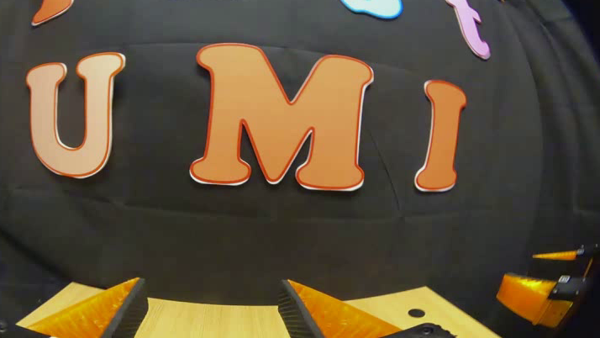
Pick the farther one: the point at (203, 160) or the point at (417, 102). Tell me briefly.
The point at (417, 102) is further away.
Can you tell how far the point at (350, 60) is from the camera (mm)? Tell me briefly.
Looks like 585 mm.
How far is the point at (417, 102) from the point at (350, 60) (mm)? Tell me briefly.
They're about 221 mm apart.
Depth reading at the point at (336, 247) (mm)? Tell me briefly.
Its depth is about 677 mm.
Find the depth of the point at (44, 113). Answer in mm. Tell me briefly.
419 mm, roughly.
